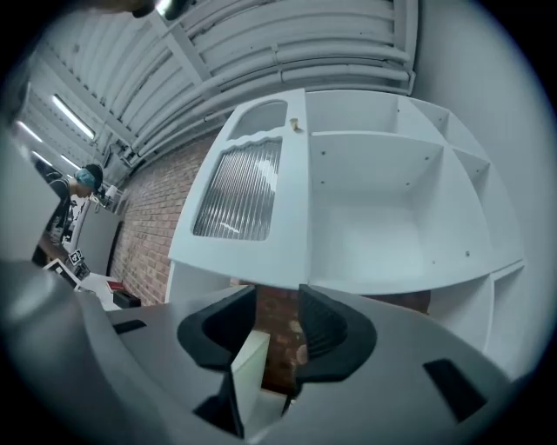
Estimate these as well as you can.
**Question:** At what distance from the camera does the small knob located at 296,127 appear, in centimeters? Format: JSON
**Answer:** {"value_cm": 26.9}

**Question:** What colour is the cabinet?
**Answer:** White

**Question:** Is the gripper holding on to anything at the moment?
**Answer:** No, its dark jaws are open with nothing clearly gripped between them.

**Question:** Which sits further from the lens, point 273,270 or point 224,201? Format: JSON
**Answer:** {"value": "point 224,201"}

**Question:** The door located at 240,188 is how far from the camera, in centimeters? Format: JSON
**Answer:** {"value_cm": 26.2}

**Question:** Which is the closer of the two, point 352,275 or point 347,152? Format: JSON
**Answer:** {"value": "point 347,152"}

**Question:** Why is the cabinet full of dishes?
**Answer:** It isn't; the open shelves that can be seen are empty.

